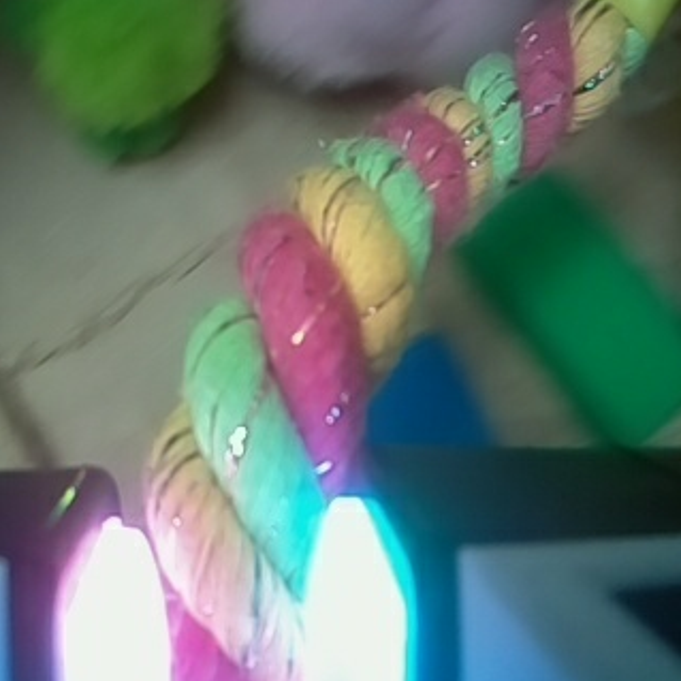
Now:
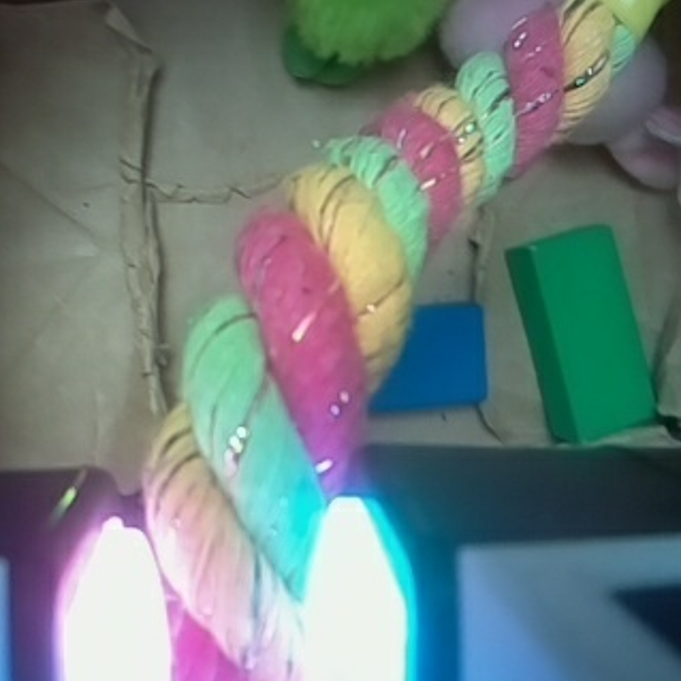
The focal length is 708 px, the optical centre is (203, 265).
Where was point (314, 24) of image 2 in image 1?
[78, 101]
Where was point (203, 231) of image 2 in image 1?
[81, 384]
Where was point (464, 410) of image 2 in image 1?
hidden
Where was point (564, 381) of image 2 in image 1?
[586, 380]
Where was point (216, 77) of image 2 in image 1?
[23, 201]
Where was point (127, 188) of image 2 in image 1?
out of view
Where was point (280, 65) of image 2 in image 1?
[90, 154]
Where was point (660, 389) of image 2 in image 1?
out of view
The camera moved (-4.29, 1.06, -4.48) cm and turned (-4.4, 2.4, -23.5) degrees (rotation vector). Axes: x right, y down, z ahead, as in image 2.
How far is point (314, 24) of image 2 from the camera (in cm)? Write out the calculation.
Same point in image 1: (78, 101)
Lens distortion: small
Corrected for the turn = (78, 101) rotated by (4.4, -2.4, 23.5) degrees = (134, -1)
Parallax in x = 134 - 314 = -180 px
Pixels from centre = 134 - 203 = -69 px
Depth = (focal length × move right - pixels from centre × move ahead) / parallax = (708 × (-4.29) - (-69) × (-4.48)) / (-180) = (-3037.32 - 309.12) / (-180) = -3346.44 / (-180) = 18.6 cm
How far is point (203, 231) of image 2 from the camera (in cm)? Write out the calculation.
Same point in image 1: (81, 384)
Lens distortion: small
Corrected for the turn = (81, 384) rotated by (4.4, -2.4, 23.5) degrees = (25, 267)
Parallax in x = 25 - 203 = -178 px
Pixels from centre = 25 - 203 = -178 px
Depth = (focal length × move right - pixels from centre × move ahead) / parallax = (708 × (-4.29) - (-178) × (-4.48)) / (-178) = (-3037.32 - 797.44) / (-178) = -3834.76 / (-178) = 21.5 cm
